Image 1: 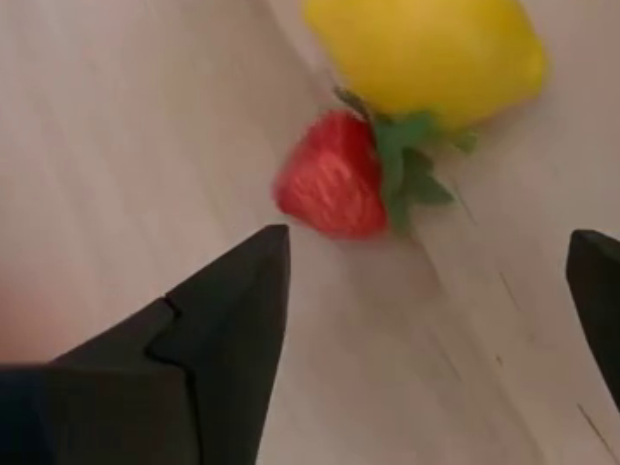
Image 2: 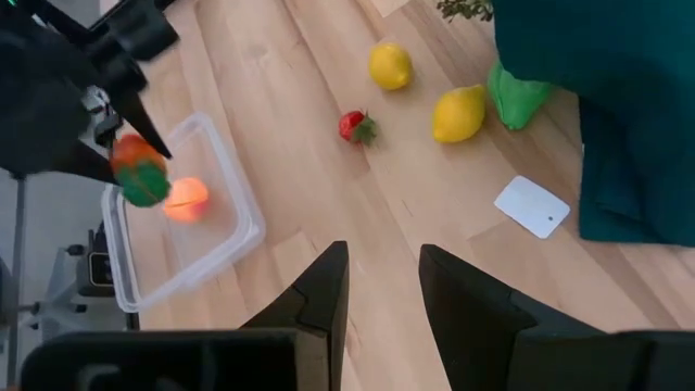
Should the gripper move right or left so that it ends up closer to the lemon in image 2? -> right
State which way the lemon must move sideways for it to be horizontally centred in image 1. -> left
